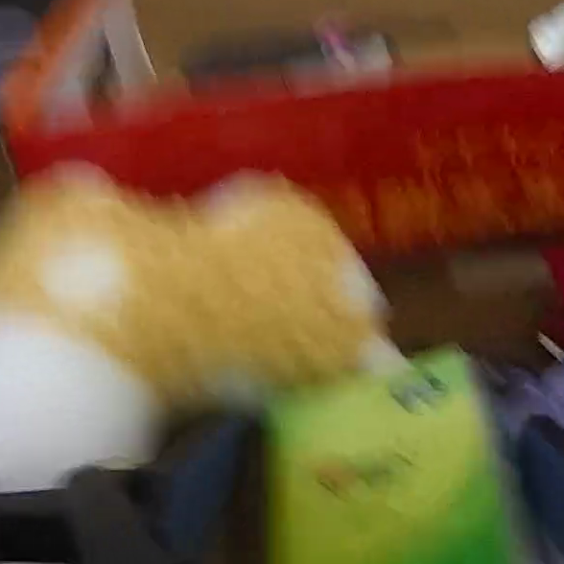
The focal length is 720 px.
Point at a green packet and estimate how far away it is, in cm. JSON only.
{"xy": [387, 498], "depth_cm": 13.6}
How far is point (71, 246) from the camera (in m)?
0.160
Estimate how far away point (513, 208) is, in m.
0.229
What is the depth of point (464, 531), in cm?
13.0
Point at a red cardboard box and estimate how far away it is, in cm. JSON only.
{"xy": [453, 152], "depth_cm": 21.1}
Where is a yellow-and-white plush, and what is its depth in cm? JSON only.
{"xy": [157, 288], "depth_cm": 15.6}
